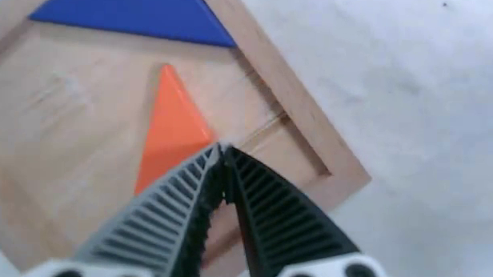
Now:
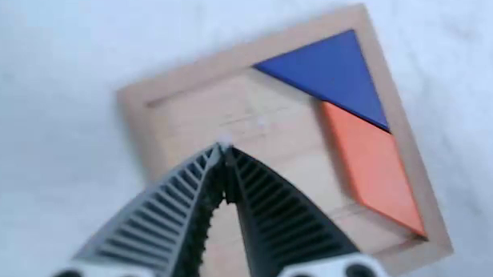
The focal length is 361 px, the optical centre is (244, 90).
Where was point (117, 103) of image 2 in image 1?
out of view
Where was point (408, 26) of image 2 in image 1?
out of view
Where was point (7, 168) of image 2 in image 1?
out of view
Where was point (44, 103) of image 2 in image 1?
out of view
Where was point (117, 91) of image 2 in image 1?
out of view
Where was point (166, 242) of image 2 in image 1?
on the gripper
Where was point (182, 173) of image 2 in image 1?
on the gripper
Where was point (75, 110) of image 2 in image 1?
out of view
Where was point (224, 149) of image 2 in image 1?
on the gripper
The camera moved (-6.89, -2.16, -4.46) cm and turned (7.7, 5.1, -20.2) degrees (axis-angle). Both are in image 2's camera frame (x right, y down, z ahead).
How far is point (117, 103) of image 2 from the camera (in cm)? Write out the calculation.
In image 1: out of view, so can't triangulate
Depth by eye ≈ 16.4 cm
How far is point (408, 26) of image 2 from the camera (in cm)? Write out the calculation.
In image 1: out of view, so can't triangulate
Depth by eye ≈ 17.1 cm
